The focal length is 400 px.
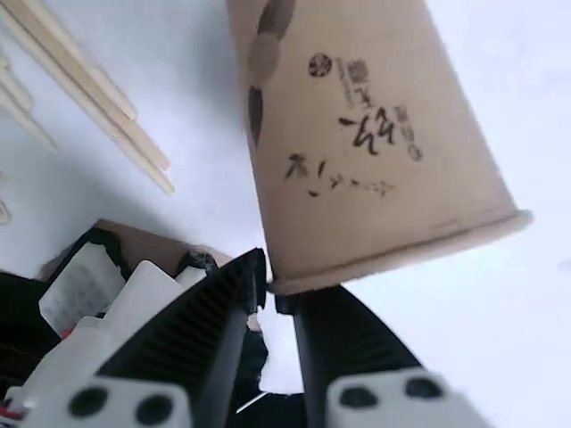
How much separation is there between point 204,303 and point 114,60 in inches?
4.61

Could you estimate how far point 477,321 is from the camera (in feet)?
0.704

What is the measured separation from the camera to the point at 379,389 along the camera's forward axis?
0.076m

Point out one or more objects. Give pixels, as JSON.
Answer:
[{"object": "round emblem", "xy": [319, 65]}]

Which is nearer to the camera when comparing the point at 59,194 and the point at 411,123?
the point at 411,123

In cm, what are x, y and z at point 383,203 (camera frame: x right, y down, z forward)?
(2.0, -0.2, 9.2)

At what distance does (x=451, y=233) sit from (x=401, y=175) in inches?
0.66

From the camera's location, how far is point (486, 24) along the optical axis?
0.475 feet

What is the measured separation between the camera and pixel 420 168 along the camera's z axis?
9.2cm

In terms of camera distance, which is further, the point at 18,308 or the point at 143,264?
the point at 18,308

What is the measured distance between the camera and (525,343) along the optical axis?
0.219 metres

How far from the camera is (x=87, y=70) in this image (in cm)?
16.8

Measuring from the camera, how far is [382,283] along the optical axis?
0.687ft

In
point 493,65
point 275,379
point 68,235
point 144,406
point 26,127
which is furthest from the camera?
point 275,379

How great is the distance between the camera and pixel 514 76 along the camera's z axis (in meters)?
0.152

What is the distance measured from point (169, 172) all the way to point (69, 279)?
0.084m

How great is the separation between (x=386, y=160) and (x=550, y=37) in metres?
0.100

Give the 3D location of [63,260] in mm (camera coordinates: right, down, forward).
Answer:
(-127, 25, 222)
